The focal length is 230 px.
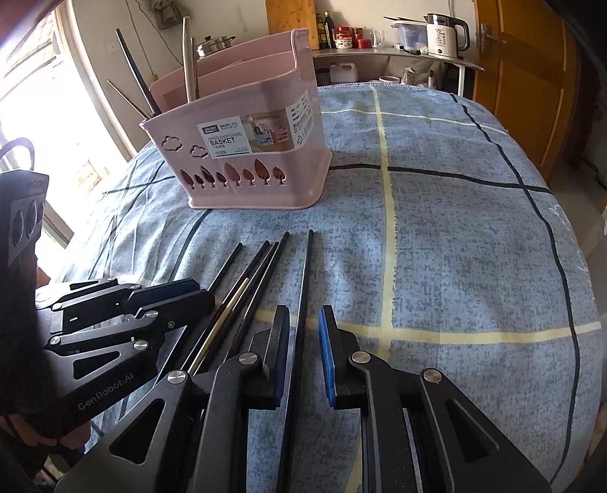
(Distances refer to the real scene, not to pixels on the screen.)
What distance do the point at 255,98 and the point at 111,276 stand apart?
0.765 ft

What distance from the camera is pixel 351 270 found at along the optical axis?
147 millimetres

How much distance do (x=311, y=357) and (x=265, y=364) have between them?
0.05 metres

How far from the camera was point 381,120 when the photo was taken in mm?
265

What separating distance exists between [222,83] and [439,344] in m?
0.24

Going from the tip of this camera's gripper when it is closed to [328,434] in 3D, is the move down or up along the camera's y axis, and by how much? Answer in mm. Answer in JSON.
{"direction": "down", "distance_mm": 56}

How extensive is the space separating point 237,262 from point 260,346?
9.4 centimetres

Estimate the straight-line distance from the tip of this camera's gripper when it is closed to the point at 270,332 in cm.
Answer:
3.4

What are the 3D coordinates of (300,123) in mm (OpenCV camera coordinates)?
(-1, -91, 144)

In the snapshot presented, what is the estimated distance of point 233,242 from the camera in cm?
18.5

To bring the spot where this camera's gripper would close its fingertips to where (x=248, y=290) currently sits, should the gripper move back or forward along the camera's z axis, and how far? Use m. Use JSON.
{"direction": "forward", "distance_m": 0.024}

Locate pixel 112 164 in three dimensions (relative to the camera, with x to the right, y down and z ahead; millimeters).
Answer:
(-1315, -626, 1124)

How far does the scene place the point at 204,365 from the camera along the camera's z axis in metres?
0.13

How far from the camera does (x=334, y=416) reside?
0.10m

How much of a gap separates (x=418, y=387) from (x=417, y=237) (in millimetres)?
111

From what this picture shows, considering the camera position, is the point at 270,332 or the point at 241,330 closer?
the point at 270,332

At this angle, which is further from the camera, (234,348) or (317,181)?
(317,181)

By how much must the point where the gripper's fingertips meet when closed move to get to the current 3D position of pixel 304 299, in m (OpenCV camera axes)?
(0.001, -0.009, 0.012)

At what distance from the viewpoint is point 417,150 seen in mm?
211

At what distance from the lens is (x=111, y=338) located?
0.08 metres

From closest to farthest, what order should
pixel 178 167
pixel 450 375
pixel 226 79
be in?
1. pixel 450 375
2. pixel 226 79
3. pixel 178 167

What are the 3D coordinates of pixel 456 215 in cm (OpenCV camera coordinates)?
(12.1, -3.1, 15.3)

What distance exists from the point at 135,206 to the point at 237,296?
0.801 feet

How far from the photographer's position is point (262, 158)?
0.16 metres

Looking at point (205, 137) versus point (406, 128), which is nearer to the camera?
point (205, 137)

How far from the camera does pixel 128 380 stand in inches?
2.71

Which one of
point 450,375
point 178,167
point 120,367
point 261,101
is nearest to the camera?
point 120,367
